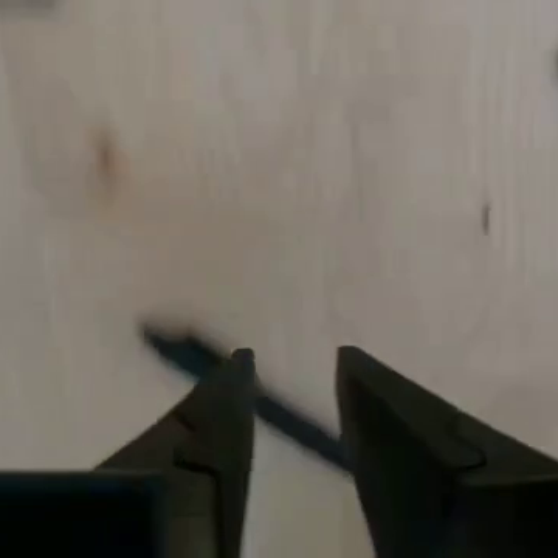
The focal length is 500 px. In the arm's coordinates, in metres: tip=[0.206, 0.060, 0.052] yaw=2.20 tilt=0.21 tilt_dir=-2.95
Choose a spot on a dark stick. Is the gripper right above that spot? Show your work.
Dark stick: pixel (197, 360)
Spot straight below the gripper: (260, 305)
Error right in the image ~ -0.021 m
Error up in the image ~ -0.018 m
Image right, in the arm's axes = (cos(yaw), sin(yaw)) = (cos(2.20), sin(2.20)) = (-0.589, 0.808)
Image up, in the arm's axes = (-sin(yaw), cos(yaw)) = (-0.808, -0.589)
Move = error right * image right + error up * image up = -0.021 * (-0.589, 0.808) + (-0.018) * (-0.808, -0.589) = (0.027, -0.006) m
Goal = tip + move = (0.206, 0.060) + (0.027, -0.006) = (0.233, 0.054) m
Length of the move = sqrt(0.027**2 + (-0.006)**2) = 0.028 m
Lined up (within 0.02 m)? 0.028 >= 0.02, so no
